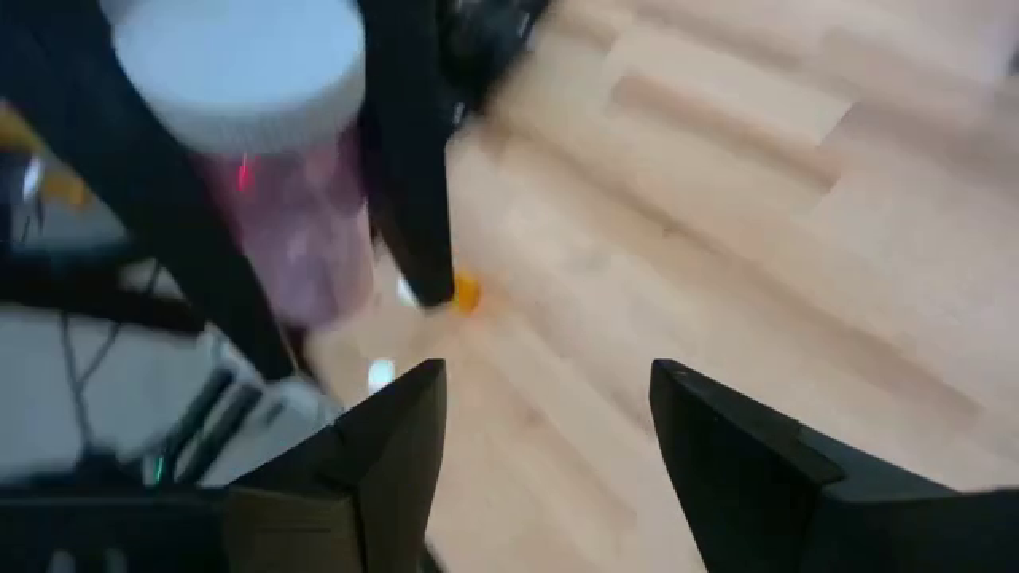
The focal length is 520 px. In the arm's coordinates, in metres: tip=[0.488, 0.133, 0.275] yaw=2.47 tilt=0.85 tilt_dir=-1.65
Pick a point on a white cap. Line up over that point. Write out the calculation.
White cap: pixel (242, 66)
Where the gripper would land: (753, 431)
Error right in the image: about 0.007 m, after correcting for the viewing angle (in raw pixels, the point is left of the landing spot)
Error up in the image: about 0.020 m
Image right, in the arm's axes = (cos(yaw), sin(yaw)) = (cos(2.47), sin(2.47)) = (-0.783, 0.622)
Image up, in the arm's axes = (-sin(yaw), cos(yaw)) = (-0.622, -0.783)
Move = error right * image right + error up * image up = 0.007 * (-0.783, 0.622) + 0.020 * (-0.622, -0.783) = (-0.018, -0.011) m
New position = tip + move = (0.488, 0.133) + (-0.018, -0.011) = (0.470, 0.122) m
Length of the move = sqrt((-0.018)^2 + (-0.011)^2) = 0.021 m
Lined up before moving (within 0.02 m)? 0.021 >= 0.02, so no
